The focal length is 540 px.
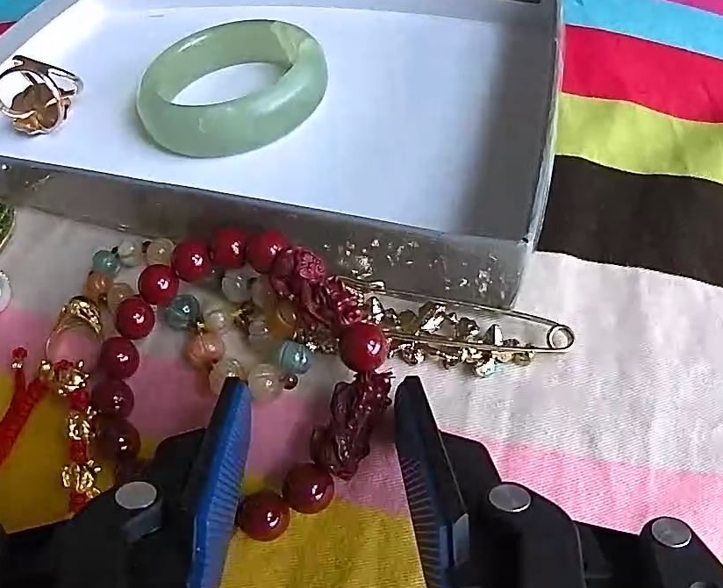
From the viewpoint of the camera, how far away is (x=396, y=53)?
0.22 m

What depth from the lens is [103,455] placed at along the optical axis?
127 mm

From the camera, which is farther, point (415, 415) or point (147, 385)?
point (147, 385)

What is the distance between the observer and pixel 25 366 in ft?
0.48

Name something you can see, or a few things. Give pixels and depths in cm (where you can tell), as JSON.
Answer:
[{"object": "gold safety-pin brooch", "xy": [471, 342], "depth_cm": 13.9}, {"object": "red bead bracelet", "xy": [177, 316]}]

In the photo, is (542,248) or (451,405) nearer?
(451,405)

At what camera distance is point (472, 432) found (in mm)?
127

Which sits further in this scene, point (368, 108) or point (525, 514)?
point (368, 108)

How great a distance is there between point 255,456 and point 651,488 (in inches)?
3.87

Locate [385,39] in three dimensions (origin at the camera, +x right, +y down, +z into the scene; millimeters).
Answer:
(12, -116, 227)

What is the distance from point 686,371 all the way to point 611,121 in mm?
105

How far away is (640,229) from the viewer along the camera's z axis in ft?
0.52

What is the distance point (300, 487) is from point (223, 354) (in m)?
0.04

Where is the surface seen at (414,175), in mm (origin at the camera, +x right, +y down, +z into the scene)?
(18, -39, 175)

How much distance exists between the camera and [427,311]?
0.14 metres

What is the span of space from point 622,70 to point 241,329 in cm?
19.6

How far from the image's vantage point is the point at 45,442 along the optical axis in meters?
0.13

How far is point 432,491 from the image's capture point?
8.3 centimetres
